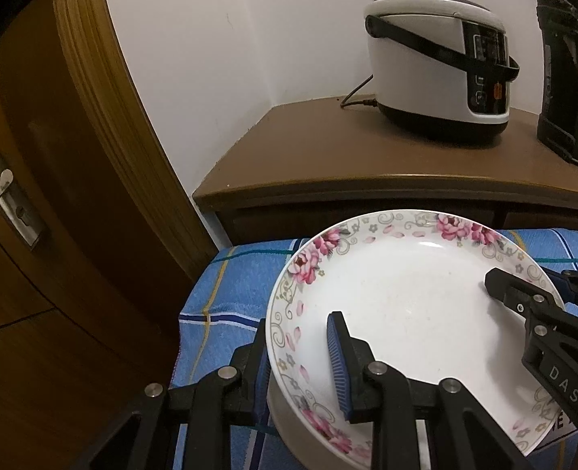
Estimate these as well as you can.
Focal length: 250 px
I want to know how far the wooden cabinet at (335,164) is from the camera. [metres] 0.252 m.
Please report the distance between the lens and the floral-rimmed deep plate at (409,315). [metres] 0.129 m.
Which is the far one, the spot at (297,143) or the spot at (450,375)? The spot at (297,143).
